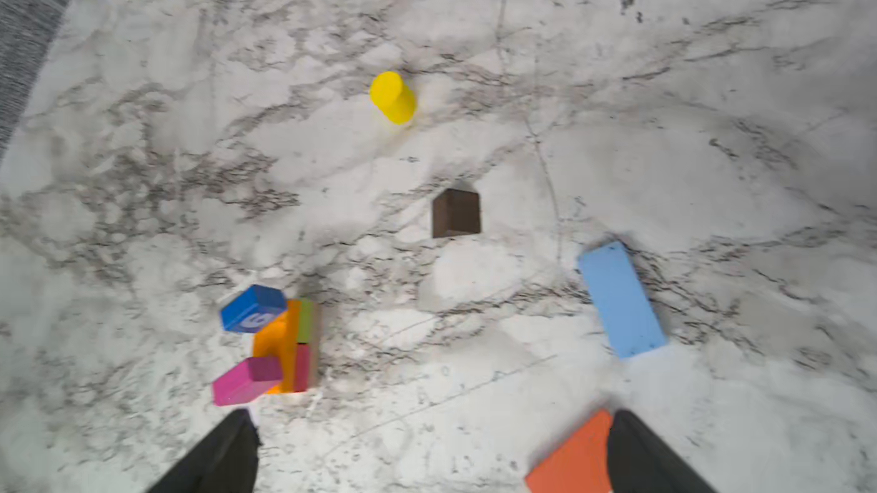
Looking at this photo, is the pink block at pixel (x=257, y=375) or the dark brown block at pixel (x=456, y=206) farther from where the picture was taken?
the dark brown block

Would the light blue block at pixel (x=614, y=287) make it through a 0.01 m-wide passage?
no

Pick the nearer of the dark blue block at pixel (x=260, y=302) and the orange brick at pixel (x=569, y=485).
the orange brick

